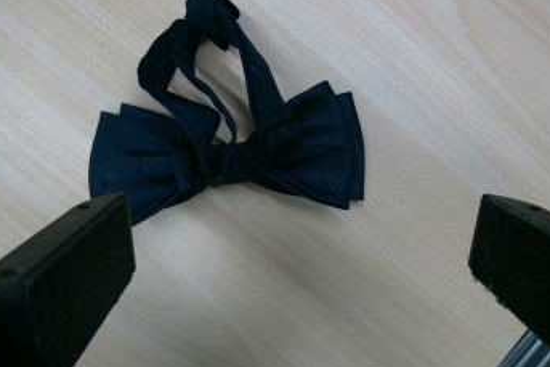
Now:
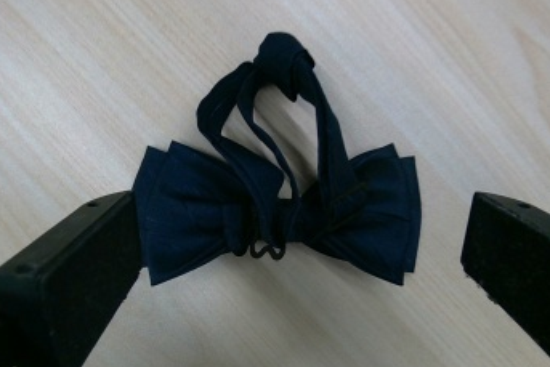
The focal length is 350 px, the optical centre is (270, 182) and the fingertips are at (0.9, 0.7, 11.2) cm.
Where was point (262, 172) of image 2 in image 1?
[200, 117]
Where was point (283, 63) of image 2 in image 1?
[206, 12]
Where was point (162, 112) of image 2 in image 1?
[111, 80]
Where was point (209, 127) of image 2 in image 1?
[154, 86]
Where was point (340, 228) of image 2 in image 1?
[285, 163]
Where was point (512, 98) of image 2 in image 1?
[439, 27]
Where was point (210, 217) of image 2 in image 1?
[163, 166]
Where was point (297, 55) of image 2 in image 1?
[216, 2]
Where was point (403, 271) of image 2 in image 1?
[349, 197]
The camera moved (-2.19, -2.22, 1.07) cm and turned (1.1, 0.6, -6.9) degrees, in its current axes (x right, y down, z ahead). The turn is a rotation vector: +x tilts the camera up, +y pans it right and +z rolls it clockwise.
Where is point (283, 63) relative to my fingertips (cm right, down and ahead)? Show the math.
In image 1: (206, 12)
Lens distortion: small
With the camera's turn undone = (206, 12) rotated by (-1.1, -0.6, 6.9) degrees = (223, 13)
Shift in x = 223 - 283 = -60 px
Pixels from centre = 223 - 270 = -47 px
Depth = (focal length * move right - pixels from centre * move ahead) / shift = (350 * (-2.19) - (-47) * 1.07) / (-60) = (-766.5 - (-50.29)) / (-60) = -716.21 / (-60) = 11.9 cm
Right of the camera = (x - centre x) * depth / focal length = (283 - 270) * 11.9 / 350 = 0.4 cm
Down from the camera = (y - centre y) * depth / focal length = (63 - 182) * 11.9 / 350 = -4.0 cm
Offset = (right, down, depth) - fingertips = (0.4, -4.0, 11.9) - (0.9, 0.7, 11.2) = (-0.5, -4.7, 0.7) cm
Would the fingertips close on that exact spot? no
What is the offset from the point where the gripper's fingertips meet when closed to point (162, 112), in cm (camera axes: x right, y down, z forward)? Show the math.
In image 1: (111, 80)
Lens distortion: small
With the camera's turn undone = (111, 80) rotated by (-1.1, -0.6, 6.9) degrees = (121, 68)
Shift in y = 68 - 112 = -44 px
Pixels from centre = 68 - 182 = -114 px
Depth = (focal length * move down - pixels from centre * move ahead) / shift = (350 * (-2.22) - (-114) * 1.07) / (-44) = (-777 - (-121.98)) / (-44) = -655.02 / (-44) = 14.9 cm
Right of the camera = (x - centre x) * depth / focal length = (162 - 270) * 14.9 / 350 = -4.6 cm
Down from the camera = (y - centre y) * depth / focal length = (112 - 182) * 14.9 / 350 = -3.0 cm
Offset = (right, down, depth) - fingertips = (-4.6, -3.0, 14.9) - (0.9, 0.7, 11.2) = (-5.5, -3.7, 3.7) cm
Would the fingertips close on that exact spot? no
